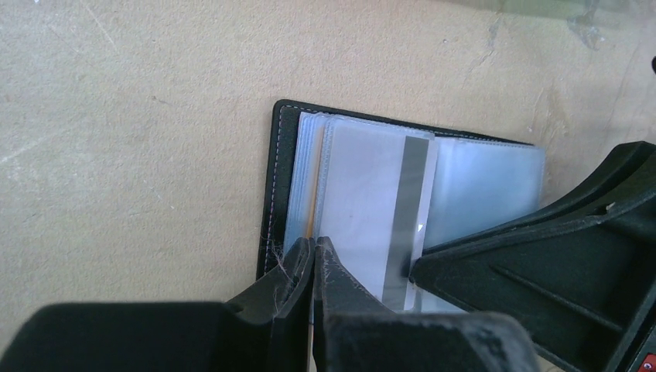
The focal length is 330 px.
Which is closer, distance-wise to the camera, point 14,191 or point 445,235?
point 14,191

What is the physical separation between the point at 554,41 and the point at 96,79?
257mm

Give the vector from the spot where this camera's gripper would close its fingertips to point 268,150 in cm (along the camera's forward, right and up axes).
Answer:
(0.5, -2.2, 4.3)

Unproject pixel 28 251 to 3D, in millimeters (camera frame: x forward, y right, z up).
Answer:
(124, -115, -23)

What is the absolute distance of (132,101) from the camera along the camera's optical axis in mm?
134

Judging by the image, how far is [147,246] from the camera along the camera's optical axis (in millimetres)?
137

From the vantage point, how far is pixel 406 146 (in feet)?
0.53

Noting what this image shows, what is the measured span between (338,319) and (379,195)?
0.428 feet

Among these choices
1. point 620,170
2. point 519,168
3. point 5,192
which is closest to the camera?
point 5,192

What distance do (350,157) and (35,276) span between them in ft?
0.44

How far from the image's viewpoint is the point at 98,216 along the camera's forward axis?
5.15 inches

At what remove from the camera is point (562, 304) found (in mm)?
137

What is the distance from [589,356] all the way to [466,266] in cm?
5.5

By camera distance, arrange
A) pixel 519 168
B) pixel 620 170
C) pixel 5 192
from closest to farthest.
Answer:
pixel 5 192 < pixel 620 170 < pixel 519 168

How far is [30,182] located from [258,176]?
0.277 feet

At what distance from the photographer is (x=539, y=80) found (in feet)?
0.69

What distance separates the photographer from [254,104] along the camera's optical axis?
0.15m

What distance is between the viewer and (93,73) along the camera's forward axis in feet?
0.42

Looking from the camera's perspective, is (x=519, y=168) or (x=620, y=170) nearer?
(x=620, y=170)

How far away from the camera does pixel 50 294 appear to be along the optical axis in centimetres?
12.6

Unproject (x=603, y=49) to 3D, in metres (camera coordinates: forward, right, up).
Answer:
(0.231, 0.190, 0.098)

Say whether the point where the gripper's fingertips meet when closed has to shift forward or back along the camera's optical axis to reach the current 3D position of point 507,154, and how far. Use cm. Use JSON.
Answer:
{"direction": "forward", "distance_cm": 3.4}

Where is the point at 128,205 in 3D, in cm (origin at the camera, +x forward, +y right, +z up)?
(13.4, -8.3, -0.7)

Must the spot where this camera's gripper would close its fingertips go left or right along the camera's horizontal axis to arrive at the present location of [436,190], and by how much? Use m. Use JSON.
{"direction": "right", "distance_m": 0.061}

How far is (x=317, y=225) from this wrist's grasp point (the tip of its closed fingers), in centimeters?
1.1

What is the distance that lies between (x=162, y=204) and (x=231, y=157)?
3.4cm

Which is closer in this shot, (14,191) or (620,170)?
(14,191)
